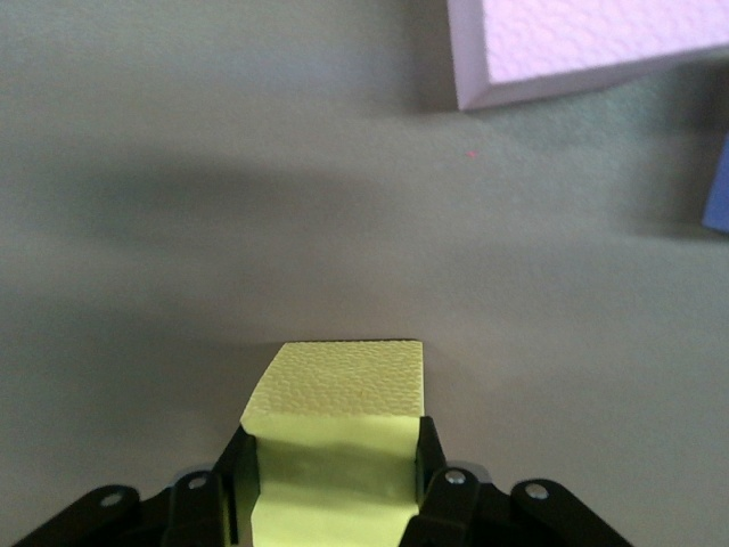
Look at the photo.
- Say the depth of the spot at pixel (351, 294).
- 0.189 metres.
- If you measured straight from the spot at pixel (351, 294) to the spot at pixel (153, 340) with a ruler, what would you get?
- 0.095 metres.
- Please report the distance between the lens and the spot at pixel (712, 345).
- 0.184 metres.
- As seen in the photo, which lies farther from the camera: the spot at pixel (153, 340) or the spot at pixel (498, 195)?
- The spot at pixel (153, 340).
